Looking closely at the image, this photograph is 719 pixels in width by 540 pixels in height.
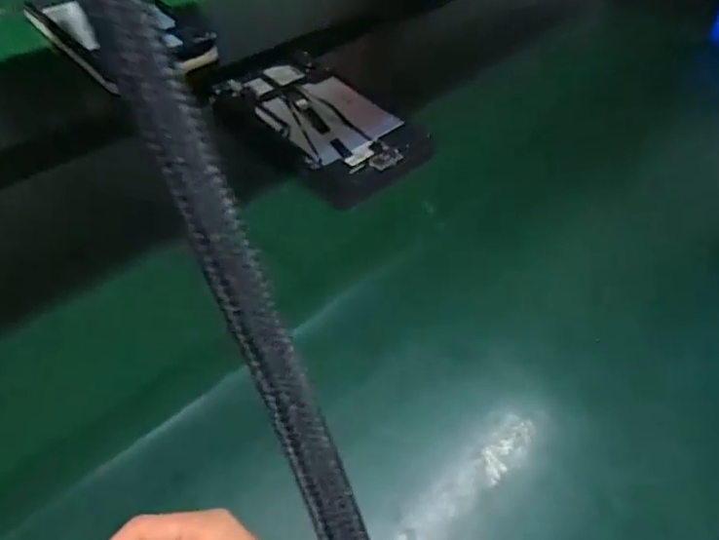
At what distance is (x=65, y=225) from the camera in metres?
0.665

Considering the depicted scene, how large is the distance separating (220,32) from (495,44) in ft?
1.520

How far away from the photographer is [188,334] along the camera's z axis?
562mm

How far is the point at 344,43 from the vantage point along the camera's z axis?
102.0cm

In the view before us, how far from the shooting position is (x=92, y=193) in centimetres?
68.2

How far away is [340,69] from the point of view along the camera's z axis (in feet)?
3.422

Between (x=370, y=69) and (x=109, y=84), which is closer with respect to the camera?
(x=109, y=84)

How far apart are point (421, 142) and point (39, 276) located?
453 millimetres

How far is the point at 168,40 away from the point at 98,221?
268 mm

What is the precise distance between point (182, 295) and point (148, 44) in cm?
39.2

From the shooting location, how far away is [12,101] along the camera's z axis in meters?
0.750

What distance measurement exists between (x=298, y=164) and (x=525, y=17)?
1.838 feet

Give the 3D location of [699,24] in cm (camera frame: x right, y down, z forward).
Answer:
(57.0, -41.1, 99.4)

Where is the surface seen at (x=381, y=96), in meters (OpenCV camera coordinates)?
(0.040, -0.314, 1.068)

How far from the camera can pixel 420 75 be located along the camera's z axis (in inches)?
41.42

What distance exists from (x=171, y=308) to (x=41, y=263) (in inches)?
7.49

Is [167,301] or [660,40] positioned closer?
[167,301]

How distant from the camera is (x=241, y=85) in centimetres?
72.9

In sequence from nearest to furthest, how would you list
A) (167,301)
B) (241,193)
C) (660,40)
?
1. (167,301)
2. (241,193)
3. (660,40)

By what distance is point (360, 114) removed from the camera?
0.717 metres

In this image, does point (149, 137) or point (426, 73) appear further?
point (426, 73)

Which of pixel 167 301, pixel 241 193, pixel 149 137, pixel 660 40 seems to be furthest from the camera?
pixel 660 40

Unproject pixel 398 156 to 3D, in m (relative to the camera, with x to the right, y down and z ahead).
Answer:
(0.045, -0.129, 0.674)
